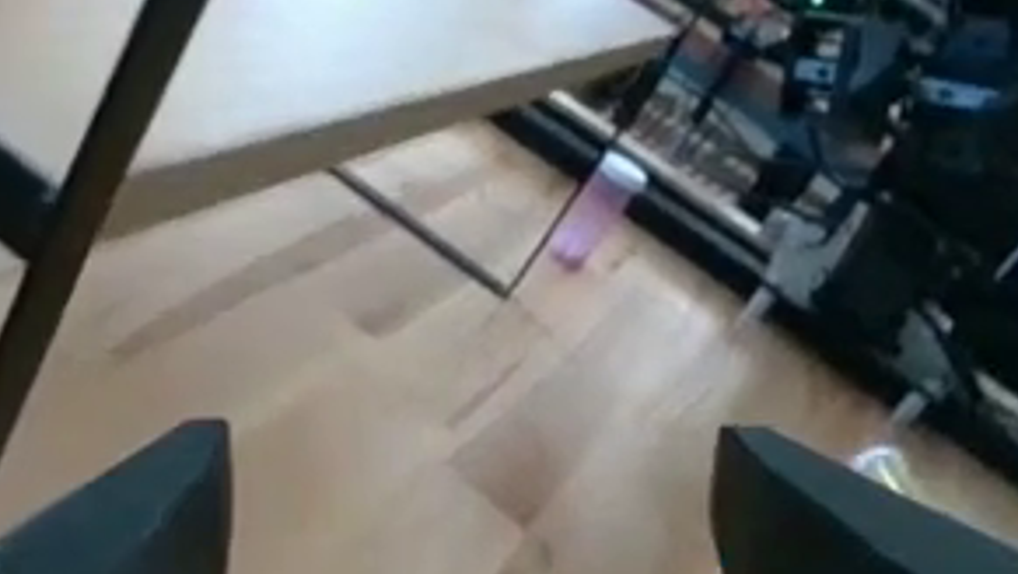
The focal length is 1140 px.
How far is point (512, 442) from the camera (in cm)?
44.0
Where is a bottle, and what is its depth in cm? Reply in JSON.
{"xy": [613, 183], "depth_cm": 60.7}
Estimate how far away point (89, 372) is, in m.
0.351
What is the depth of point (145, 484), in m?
0.089
